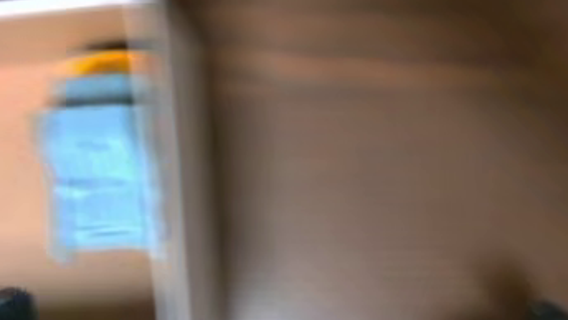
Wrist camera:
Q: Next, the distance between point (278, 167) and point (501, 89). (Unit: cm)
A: About 13.6 cm, straight-line.
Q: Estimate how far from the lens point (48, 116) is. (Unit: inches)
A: It's about 9.1 in away.
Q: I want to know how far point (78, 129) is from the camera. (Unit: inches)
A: Approximately 9.1 in.
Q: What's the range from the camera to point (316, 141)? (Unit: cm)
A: 30.9 cm, roughly.
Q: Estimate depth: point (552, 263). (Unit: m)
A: Looks like 0.307 m.
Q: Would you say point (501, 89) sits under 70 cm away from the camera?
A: Yes.
